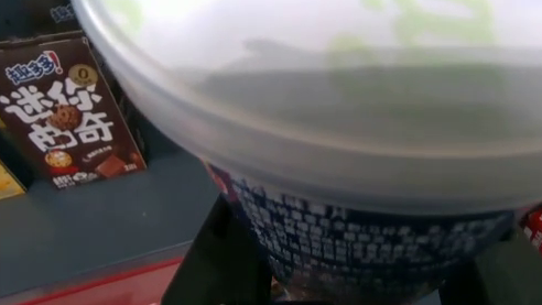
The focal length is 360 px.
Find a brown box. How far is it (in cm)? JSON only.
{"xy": [38, 77], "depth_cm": 28.7}
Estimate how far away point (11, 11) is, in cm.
40.0
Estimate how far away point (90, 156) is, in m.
0.348
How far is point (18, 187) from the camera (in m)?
0.354
